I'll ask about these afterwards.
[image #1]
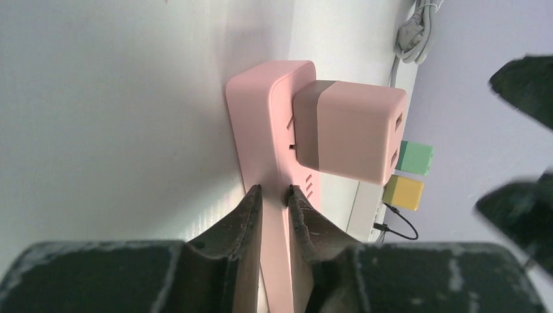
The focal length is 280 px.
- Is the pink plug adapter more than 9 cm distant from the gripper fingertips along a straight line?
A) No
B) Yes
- A
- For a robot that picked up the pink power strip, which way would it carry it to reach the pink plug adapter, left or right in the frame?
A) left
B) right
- B
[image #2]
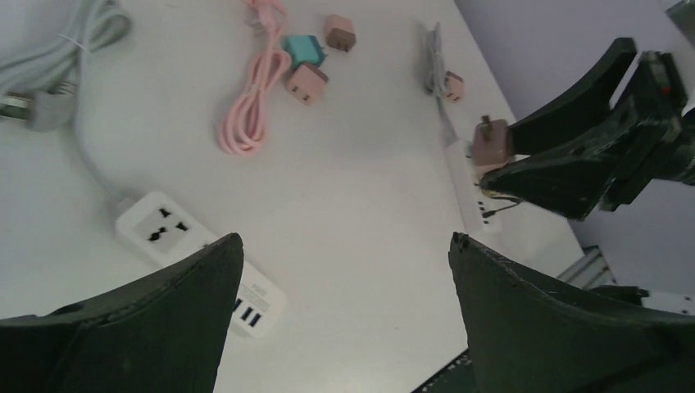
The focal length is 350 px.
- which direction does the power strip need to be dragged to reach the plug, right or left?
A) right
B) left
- B
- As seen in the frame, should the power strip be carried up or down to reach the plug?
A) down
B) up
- B
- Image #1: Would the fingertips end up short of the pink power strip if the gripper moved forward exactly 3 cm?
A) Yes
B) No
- B
